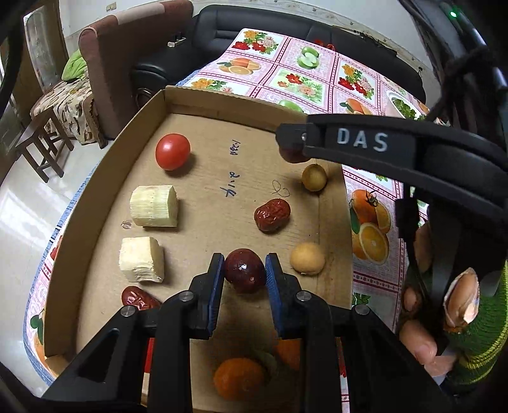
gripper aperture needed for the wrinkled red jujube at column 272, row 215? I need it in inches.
around 1.3 inches
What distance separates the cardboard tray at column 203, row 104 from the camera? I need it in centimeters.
around 20.7 centimeters
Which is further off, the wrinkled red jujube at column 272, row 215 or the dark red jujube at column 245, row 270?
the wrinkled red jujube
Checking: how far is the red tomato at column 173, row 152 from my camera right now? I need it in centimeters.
around 15.7 centimeters
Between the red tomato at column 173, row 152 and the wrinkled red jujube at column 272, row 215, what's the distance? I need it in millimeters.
around 99 millimeters
